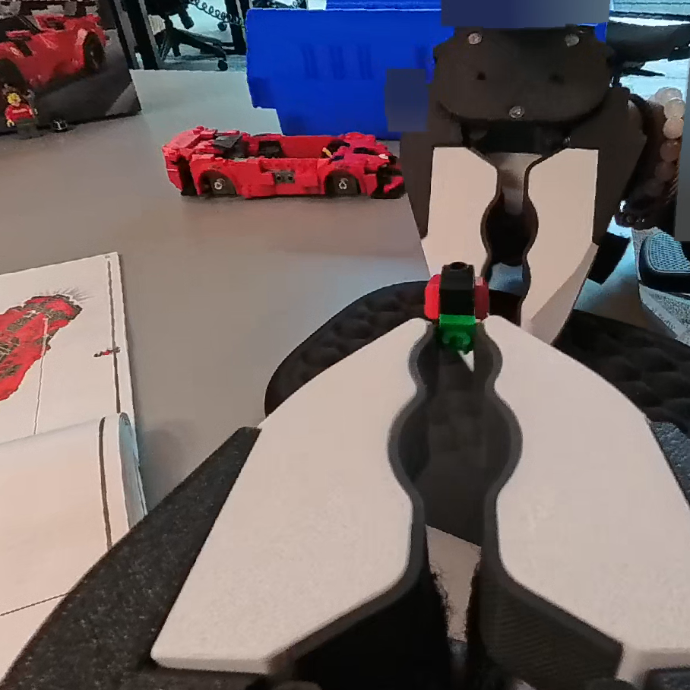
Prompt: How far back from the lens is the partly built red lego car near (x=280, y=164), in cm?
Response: 44.3 cm

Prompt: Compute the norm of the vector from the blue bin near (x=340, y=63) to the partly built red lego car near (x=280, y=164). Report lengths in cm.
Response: 12.9 cm

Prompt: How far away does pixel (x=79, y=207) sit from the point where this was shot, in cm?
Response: 47.2 cm

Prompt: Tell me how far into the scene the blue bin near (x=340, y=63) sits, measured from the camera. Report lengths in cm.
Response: 51.1 cm

